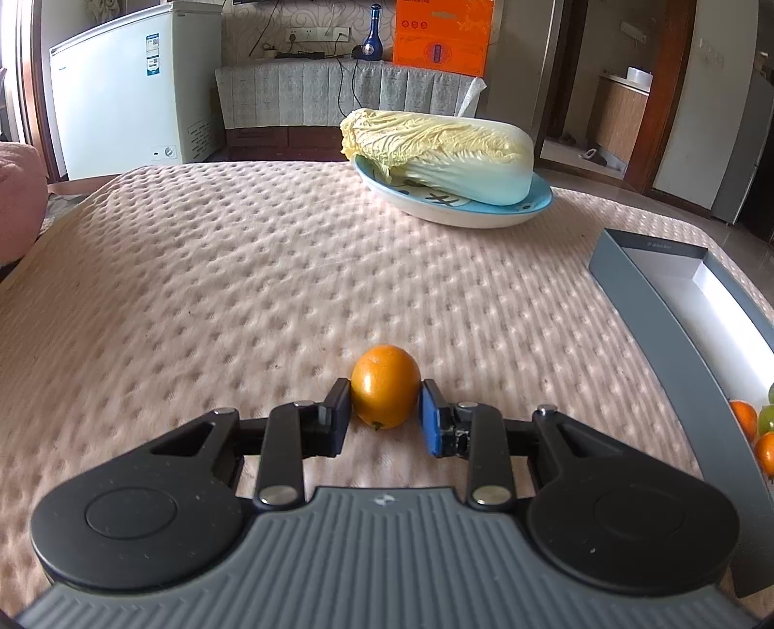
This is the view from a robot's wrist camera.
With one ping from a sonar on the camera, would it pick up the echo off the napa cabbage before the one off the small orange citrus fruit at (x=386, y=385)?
No.
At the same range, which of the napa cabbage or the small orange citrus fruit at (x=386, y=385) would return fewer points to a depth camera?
The small orange citrus fruit.
